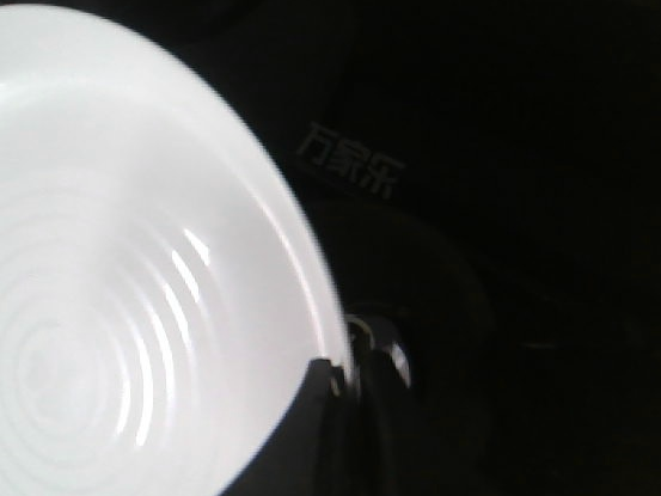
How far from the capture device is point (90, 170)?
139mm

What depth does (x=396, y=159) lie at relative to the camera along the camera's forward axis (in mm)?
221

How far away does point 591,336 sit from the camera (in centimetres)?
18.7

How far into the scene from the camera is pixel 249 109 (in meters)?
0.248

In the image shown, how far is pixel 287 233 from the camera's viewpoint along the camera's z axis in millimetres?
124

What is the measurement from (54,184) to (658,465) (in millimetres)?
184

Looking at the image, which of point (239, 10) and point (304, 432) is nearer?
point (304, 432)

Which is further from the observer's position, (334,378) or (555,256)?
(555,256)

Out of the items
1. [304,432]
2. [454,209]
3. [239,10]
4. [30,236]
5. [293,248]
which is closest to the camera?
[304,432]

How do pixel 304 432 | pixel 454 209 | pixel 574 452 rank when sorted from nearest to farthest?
pixel 304 432, pixel 574 452, pixel 454 209

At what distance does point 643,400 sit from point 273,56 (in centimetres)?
18.6

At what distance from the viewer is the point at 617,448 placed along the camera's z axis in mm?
181

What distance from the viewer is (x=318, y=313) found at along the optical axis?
0.121 meters

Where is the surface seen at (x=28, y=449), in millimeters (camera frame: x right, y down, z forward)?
(-73, 49, 146)

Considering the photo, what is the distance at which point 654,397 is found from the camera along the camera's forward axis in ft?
0.586

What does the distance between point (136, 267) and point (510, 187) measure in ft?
0.419

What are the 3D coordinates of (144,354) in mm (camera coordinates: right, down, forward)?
(-43, 24, 137)

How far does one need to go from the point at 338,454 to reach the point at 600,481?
13.6 cm

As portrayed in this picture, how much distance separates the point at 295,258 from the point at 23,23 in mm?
79

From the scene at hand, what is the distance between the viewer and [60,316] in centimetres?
14.2

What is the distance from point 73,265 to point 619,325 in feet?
0.521

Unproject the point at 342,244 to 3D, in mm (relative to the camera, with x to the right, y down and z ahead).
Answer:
(4, -1, 219)

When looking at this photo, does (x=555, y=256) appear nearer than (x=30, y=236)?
No
